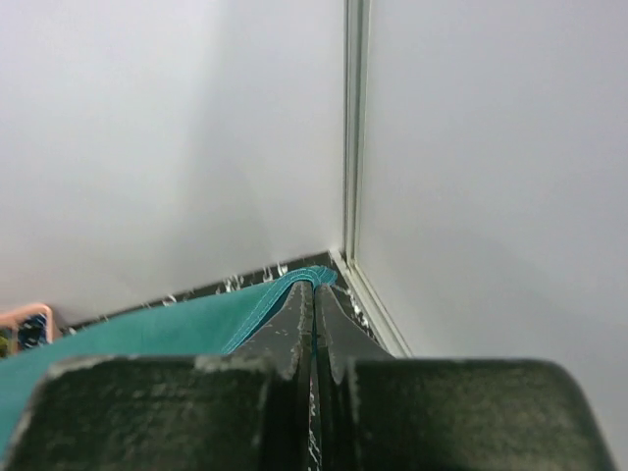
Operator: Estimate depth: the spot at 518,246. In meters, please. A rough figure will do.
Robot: Roughly 0.40 m from the viewpoint.
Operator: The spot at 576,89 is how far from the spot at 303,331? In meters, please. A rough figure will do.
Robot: I'd say 0.33 m.
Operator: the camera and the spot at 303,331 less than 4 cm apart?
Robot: No.
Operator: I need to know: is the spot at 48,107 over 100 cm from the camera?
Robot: No.
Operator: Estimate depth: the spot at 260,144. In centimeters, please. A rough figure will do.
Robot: Somewhere near 68 cm.
